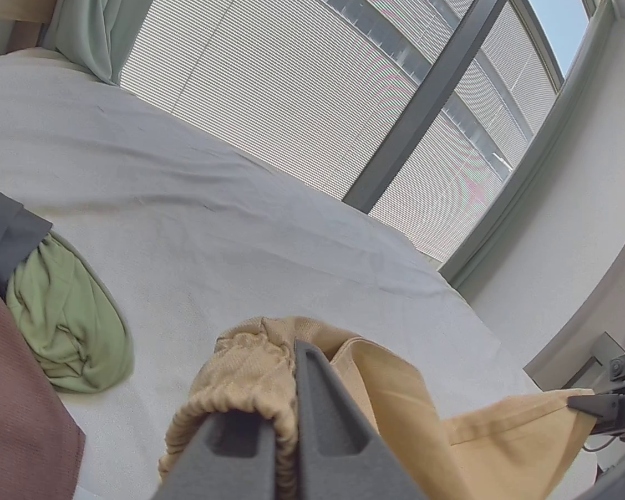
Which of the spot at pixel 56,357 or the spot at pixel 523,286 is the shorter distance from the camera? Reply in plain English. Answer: The spot at pixel 56,357 is nearer the lens.
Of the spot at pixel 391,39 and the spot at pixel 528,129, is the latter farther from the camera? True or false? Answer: True
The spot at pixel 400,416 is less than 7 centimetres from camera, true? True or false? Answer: False
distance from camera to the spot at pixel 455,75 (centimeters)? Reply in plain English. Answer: About 120.3 centimetres from the camera.
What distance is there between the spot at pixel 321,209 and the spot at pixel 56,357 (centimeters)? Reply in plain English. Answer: Around 93.1 centimetres.
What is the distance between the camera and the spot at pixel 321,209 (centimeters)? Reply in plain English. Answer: 103.8 centimetres or so.
